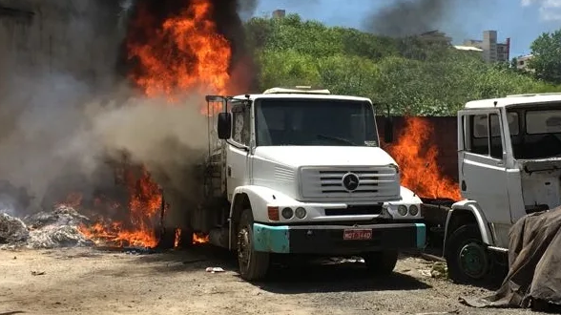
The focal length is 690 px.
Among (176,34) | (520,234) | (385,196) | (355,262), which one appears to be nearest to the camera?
(520,234)

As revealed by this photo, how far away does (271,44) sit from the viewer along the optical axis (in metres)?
49.2

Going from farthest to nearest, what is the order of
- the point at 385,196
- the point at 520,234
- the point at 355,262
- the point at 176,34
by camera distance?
the point at 176,34
the point at 355,262
the point at 385,196
the point at 520,234

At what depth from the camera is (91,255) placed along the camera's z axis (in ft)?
42.6

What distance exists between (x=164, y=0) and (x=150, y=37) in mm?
935

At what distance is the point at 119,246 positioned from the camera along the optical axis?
14423mm

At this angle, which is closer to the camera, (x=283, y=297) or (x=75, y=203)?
(x=283, y=297)

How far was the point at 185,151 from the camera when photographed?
1237cm

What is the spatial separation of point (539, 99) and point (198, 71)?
7.90m

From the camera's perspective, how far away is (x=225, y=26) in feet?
51.6

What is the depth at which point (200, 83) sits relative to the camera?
14.2m

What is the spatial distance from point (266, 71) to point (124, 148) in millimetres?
8026

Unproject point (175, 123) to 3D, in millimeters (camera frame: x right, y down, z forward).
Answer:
(-1893, -613, 12460)

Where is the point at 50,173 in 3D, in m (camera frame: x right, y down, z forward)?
(-5.62, 0.38, 17.14)

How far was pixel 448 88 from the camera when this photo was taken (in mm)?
38733

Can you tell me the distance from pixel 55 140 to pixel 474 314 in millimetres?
12565

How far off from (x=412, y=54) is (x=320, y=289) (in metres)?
44.8

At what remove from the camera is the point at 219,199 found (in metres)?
11.3

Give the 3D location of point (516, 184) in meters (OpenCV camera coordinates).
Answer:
(2.92, 0.34, 8.35)

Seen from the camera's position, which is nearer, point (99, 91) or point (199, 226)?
point (199, 226)

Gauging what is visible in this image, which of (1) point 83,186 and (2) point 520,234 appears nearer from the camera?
(2) point 520,234

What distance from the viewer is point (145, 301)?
8.53m

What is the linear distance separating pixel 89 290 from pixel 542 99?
646 cm
